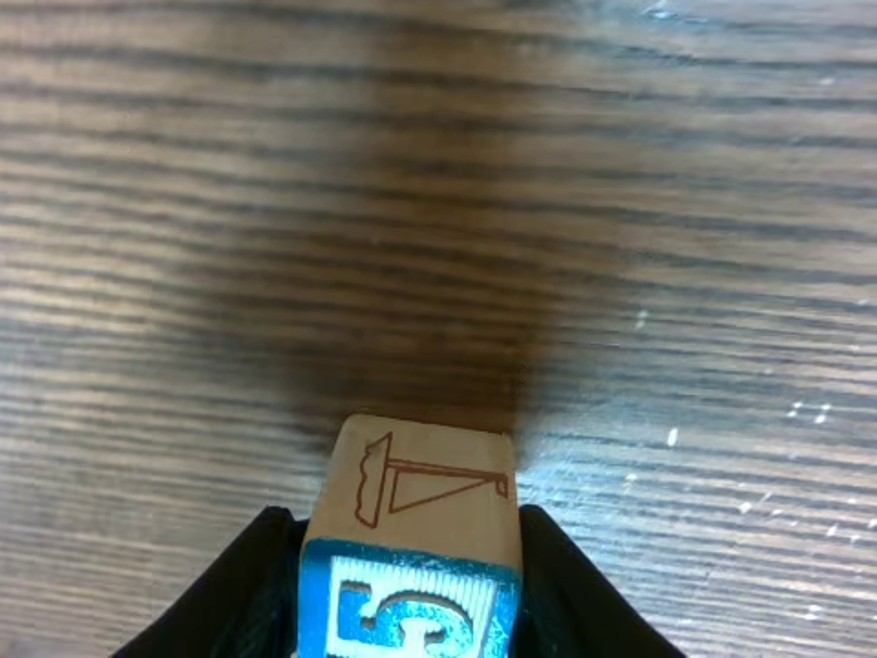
Operator: Can you tell me the distance from the gripper's fingers to the smooth wooden cube, in centimetres?
Robot: 1.8 centimeters.
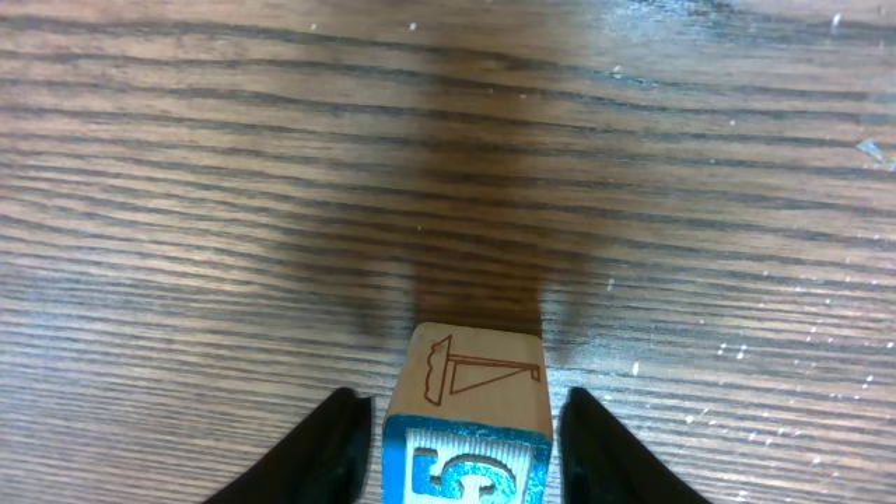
Operator: Can you tell me the distance from the gripper's fingers to the smooth wooden cube, in centimetres?
Robot: 1.8 centimeters.
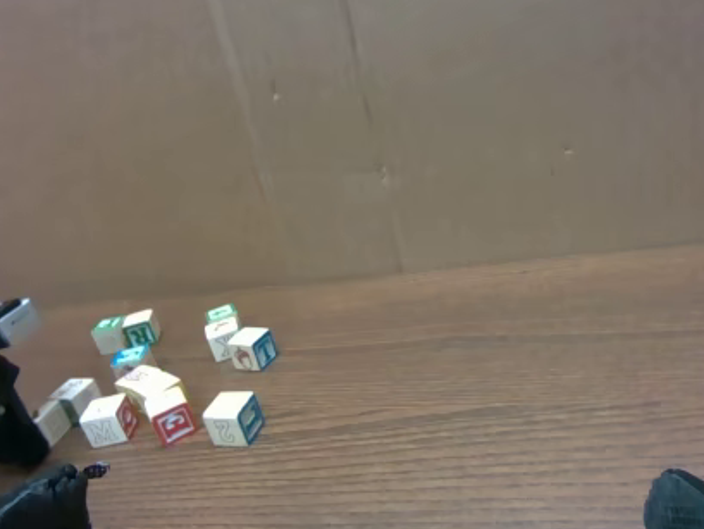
Operator: Can you tell me the distance from the gripper's fingers to the lettered cube at (253,350), in centimetres?
Robot: 42.9 centimeters.
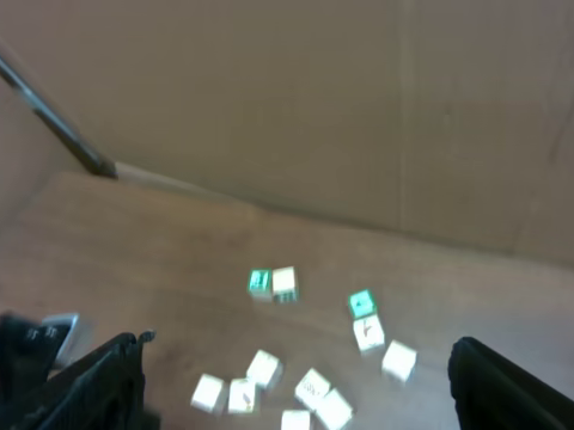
Operator: Can you tell me the distance from the gripper's fingers to the whitish bone cube at (266,368), in centimetres?
Robot: 39.5 centimeters.
